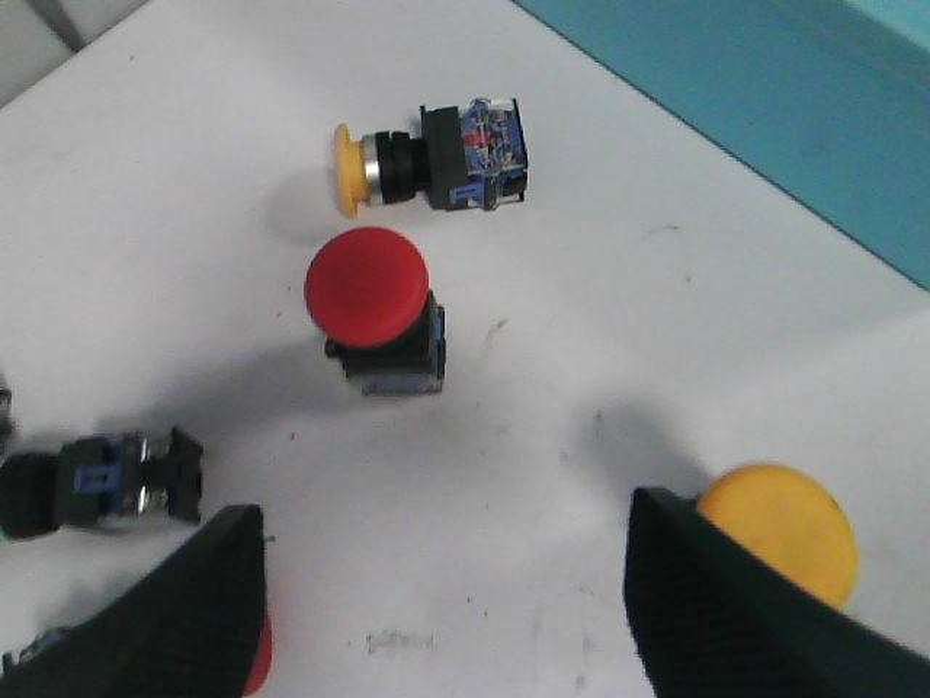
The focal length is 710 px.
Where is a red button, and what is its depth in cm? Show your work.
Location: (366, 287)
Opposite edges: (305, 287), (427, 287)
Size in pixels = 427 - 305 = 122 px
Real size ~ 3.6 cm
Distance = focal length * real size / size in pixels = 710 * 3.6 / 122 = 21.0 cm
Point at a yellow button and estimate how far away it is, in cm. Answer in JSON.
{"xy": [770, 508], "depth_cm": 19.2}
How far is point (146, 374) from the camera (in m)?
0.287
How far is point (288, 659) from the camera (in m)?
0.248
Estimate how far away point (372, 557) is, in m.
0.257
